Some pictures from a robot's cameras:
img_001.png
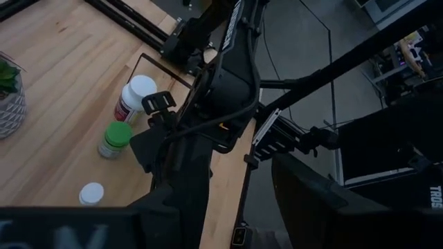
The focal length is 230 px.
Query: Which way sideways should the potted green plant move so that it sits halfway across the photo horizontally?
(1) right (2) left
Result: (1) right
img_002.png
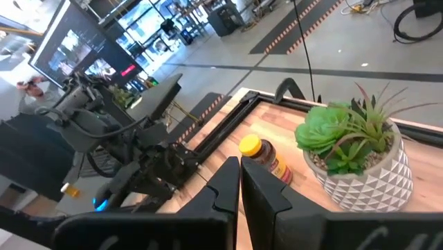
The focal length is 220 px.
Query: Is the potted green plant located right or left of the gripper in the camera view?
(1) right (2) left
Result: (1) right
